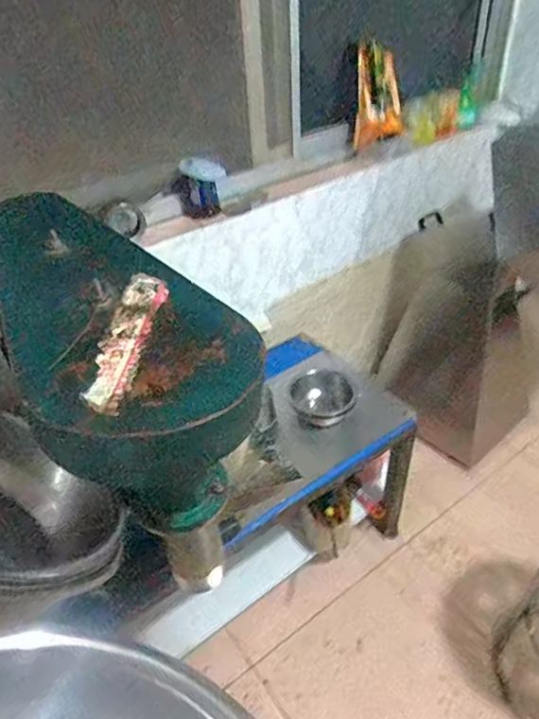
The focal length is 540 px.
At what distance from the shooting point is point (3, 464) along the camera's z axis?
115.1cm

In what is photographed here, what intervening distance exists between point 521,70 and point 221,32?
1.36 m

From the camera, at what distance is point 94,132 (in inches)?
50.25

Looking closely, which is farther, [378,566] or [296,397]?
[378,566]

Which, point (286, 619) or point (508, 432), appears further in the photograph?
point (508, 432)

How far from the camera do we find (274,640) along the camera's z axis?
4.754 ft

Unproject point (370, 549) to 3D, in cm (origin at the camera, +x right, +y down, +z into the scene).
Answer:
(30.1, 56.6, 162.4)

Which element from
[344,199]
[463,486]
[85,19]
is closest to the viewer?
[85,19]

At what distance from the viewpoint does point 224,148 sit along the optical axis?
4.670 feet

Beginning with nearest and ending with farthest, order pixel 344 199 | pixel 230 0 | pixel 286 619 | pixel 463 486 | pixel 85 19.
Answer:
pixel 85 19 → pixel 230 0 → pixel 286 619 → pixel 344 199 → pixel 463 486

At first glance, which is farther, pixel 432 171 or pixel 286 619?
pixel 432 171

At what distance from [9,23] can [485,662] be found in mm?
1847

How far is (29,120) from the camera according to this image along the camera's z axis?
1210 mm

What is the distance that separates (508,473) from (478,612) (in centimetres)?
55.9

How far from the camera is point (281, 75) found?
4.868 feet

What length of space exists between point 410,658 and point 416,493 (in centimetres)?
47.6

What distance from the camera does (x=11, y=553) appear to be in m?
1.08

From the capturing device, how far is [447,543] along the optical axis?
5.505 feet

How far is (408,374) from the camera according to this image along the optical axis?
1.96m

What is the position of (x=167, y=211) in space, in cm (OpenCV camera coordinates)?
(-26.3, -38.3, 140.6)

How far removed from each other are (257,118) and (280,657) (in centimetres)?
144.0

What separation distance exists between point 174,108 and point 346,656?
1.46m

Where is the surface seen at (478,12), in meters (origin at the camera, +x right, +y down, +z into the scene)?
(0.754, -1.248, 1.958)
